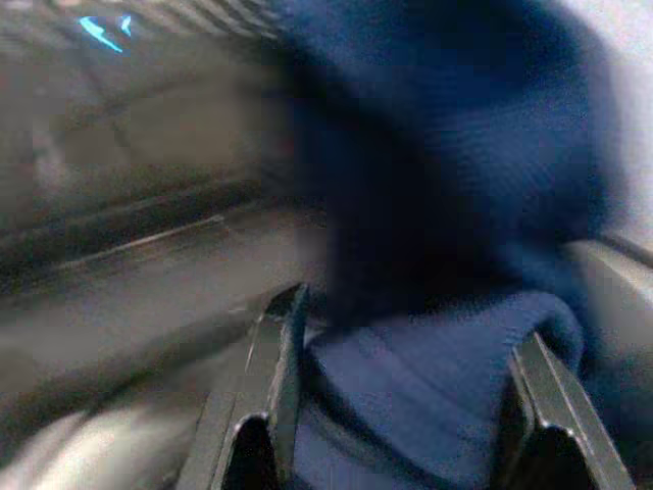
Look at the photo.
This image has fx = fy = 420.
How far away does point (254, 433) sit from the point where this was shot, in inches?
2.6 inches
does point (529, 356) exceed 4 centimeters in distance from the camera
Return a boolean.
true
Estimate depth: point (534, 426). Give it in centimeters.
6.5 centimeters
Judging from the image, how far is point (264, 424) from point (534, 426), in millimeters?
43 millimeters
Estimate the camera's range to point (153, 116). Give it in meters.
0.289 meters
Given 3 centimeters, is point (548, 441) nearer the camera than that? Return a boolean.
false
